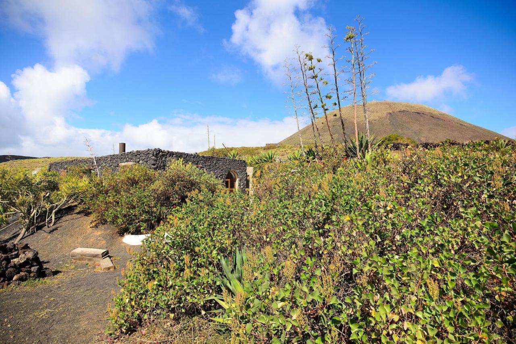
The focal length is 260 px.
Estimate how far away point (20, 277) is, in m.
5.359
